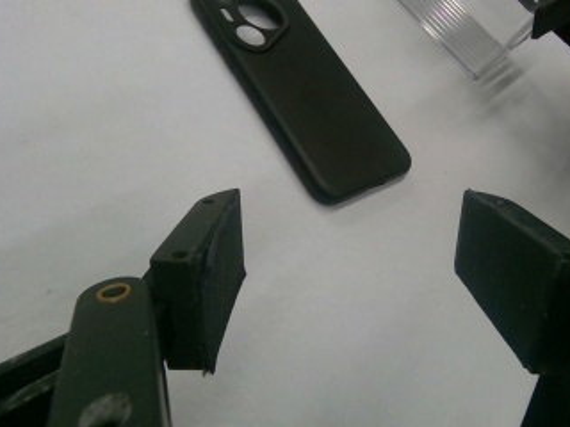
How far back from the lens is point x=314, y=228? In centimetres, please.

19.7 centimetres.

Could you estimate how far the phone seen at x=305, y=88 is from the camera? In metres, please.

0.228 metres.

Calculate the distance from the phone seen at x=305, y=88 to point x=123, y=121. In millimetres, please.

102 millimetres.

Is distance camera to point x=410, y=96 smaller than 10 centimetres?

No.

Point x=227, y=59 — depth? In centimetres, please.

22.6 centimetres.

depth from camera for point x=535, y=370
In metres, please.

0.073 metres.

